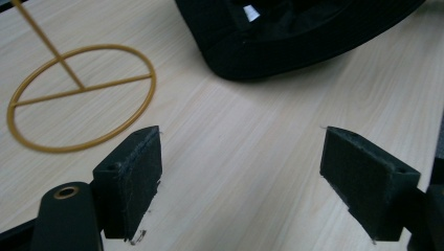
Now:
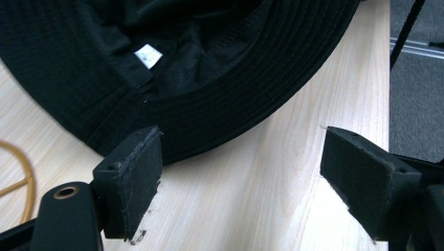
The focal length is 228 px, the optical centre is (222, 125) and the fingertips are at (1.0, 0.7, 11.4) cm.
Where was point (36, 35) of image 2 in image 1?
out of view
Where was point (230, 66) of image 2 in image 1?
[322, 23]
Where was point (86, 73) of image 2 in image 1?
[213, 8]
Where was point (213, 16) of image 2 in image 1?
out of view
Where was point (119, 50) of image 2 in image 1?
[236, 0]
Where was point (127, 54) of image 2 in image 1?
[238, 6]
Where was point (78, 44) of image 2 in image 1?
out of view
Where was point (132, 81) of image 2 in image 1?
[239, 24]
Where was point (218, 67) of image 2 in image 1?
[310, 23]
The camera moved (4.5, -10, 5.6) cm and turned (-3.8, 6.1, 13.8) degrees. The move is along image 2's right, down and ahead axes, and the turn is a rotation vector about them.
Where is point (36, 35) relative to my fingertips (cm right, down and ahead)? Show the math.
Match in image 1: out of view, so can't triangulate
Depth by eye ≈ 17.7 cm
Right of the camera ≈ -14.6 cm
Down from the camera ≈ -7.1 cm
Offset = (right, down, depth) - fingertips = (-14.6, -7.1, 17.7) - (1.0, 0.7, 11.4) = (-15.6, -7.8, 6.3) cm
Would the fingertips close on that exact spot? no
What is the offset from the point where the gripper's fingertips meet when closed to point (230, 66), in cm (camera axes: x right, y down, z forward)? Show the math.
Match in image 1: (322, 23)
Lens distortion: small
With the camera's turn undone = (322, 23) rotated by (3.8, -6.1, -13.8) degrees = (269, -10)
Disparity in y = -10 - 66 = -76 px
Pixels from centre = -10 - 125 = -135 px
Depth = (focal length * move down - pixels from centre * move ahead) / disparity = (228 * (-10) - (-135) * 5.6) / (-76) = (-2280 - (-756)) / (-76) = -1524 / (-76) = 20.1 cm
Right of the camera = (x - centre x) * depth / focal length = (230 - 222) * 20.1 / 228 = 0.7 cm
Down from the camera = (y - centre y) * depth / focal length = (66 - 125) * 20.1 / 228 = -5.2 cm
Offset = (right, down, depth) - fingertips = (0.7, -5.2, 20.1) - (1.0, 0.7, 11.4) = (-0.3, -5.9, 8.7) cm
Would the fingertips close on that exact spot? no
